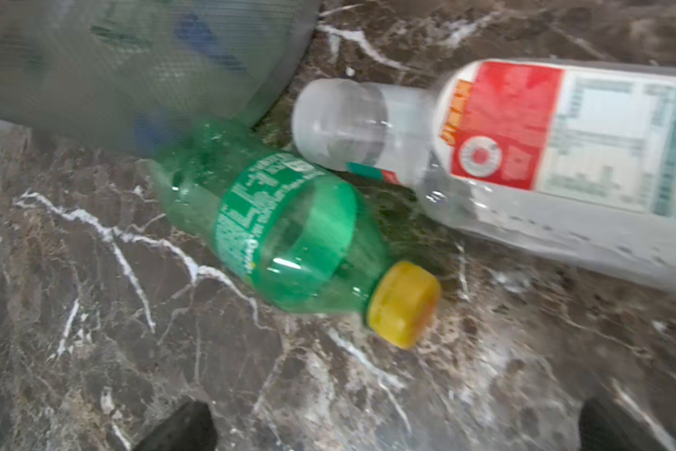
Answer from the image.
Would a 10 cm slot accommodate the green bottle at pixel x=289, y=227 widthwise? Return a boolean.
true
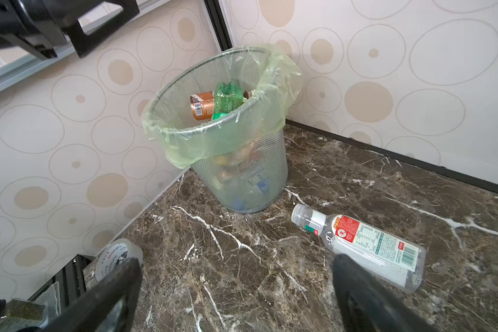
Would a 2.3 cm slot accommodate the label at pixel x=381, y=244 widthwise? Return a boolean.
false
